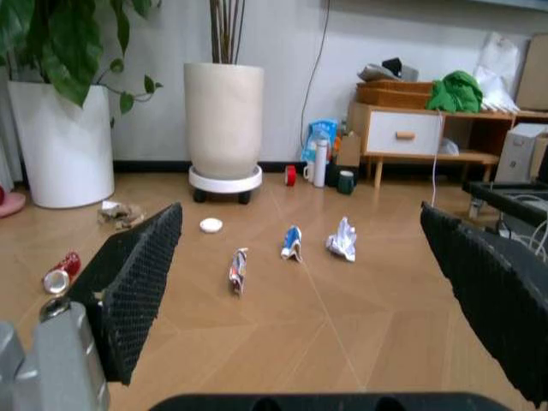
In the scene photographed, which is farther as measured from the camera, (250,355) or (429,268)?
(429,268)

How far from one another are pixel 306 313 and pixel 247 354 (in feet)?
0.677

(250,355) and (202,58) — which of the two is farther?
(202,58)

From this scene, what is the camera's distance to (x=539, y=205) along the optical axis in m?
1.216

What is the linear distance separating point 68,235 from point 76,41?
22.66 inches

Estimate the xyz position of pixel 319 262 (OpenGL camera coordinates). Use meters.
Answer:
(0.180, -0.152, -1.023)

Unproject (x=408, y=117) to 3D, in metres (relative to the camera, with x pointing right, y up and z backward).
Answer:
(0.839, 0.416, -1.678)

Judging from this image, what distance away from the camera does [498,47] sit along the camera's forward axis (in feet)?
6.574

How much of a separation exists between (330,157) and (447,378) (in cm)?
123.6

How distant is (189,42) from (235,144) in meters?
0.712

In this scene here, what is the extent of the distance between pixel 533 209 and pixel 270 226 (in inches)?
43.04

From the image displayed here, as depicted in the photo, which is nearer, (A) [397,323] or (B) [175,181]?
(A) [397,323]

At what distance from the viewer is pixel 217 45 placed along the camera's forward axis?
134.2 centimetres

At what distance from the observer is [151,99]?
5.612 feet

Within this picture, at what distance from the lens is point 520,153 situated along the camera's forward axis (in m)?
1.669

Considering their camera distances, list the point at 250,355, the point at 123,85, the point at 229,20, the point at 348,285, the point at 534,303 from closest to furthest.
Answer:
the point at 534,303, the point at 250,355, the point at 348,285, the point at 229,20, the point at 123,85

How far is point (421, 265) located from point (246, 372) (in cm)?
76.6

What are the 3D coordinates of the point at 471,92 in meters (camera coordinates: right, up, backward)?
(1.304, 0.567, -1.771)

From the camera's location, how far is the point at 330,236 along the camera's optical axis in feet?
3.640

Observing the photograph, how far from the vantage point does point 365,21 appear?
1826 millimetres

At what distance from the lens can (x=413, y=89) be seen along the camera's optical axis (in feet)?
5.483

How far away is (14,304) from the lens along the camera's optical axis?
2.468 feet

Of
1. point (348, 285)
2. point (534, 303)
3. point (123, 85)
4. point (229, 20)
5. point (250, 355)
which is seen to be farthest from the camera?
point (123, 85)
